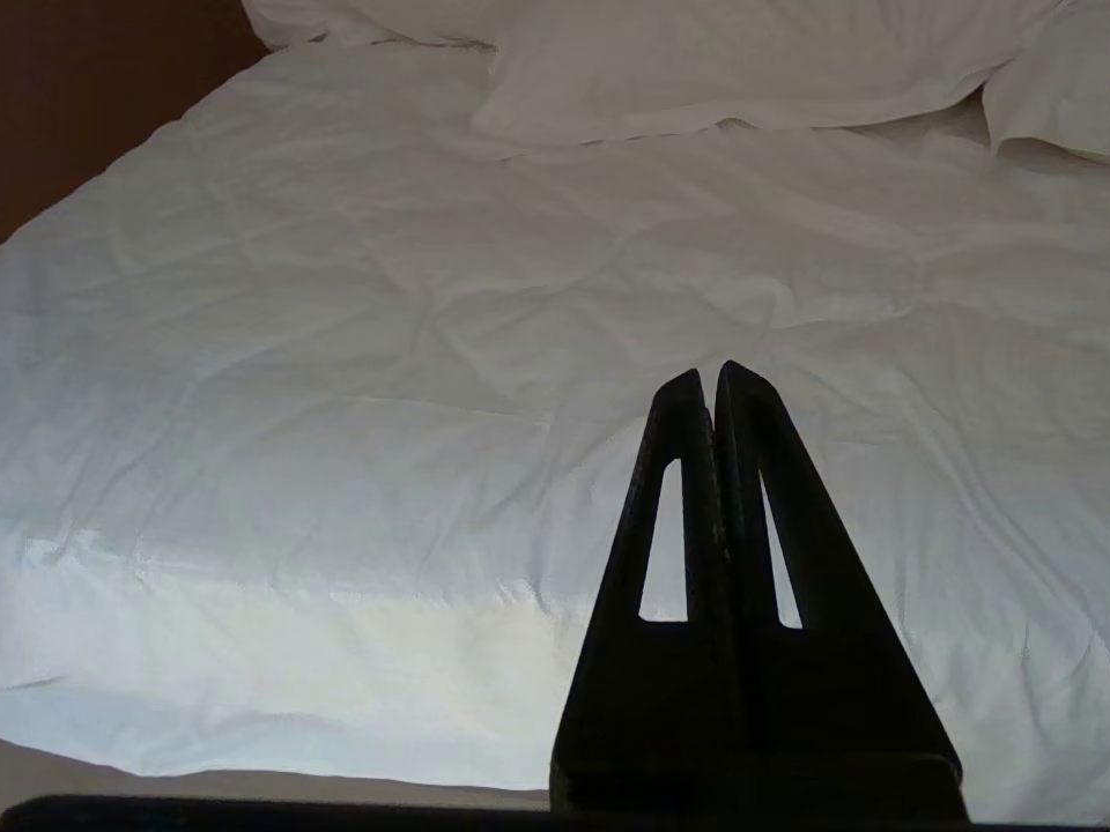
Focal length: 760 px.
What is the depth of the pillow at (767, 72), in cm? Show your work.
Physical size ≈ 59.8 cm
Edges: (494, 72), (990, 72)
Apparent size = 990 − 494 = 496 px
Distance from the camera = focal length × physical size ÷ apparent size = 760 × 59.8 ÷ 496 = 91.6 cm
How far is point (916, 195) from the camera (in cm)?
80.6
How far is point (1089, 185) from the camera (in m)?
0.814
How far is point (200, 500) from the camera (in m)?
0.539
